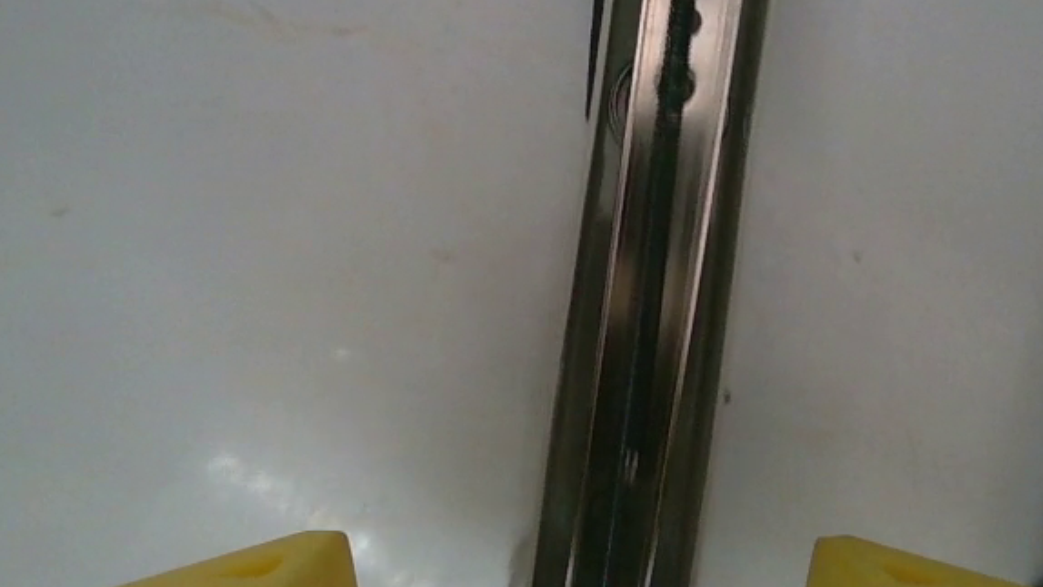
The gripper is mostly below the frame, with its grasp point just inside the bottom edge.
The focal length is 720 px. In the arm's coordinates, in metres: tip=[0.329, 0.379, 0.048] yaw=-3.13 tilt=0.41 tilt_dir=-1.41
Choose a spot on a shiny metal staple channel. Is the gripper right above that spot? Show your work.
Shiny metal staple channel: pixel (662, 293)
Where the gripper would land: (582, 556)
Error right in the picture ~ 0.010 m
Error up in the picture ~ 0.036 m
Picture right, in the arm's axes = (cos(yaw), sin(yaw)) = (cos(-3.13), sin(-3.13)) = (-1.000, -0.012)
Picture up, in the arm's axes = (-sin(yaw), cos(yaw)) = (0.012, -1.000)
Move = error right * picture right + error up * picture up = 0.010 * (-1.000, -0.012) + 0.036 * (0.012, -1.000) = (-0.010, -0.036) m
New position = tip + move = (0.329, 0.379) + (-0.010, -0.036) = (0.319, 0.343) m
Distance to move = sqrt((-0.010)**2 + (-0.036)**2) = 0.037 m
Lined up (within 0.02 m)? 0.037 >= 0.02, so no
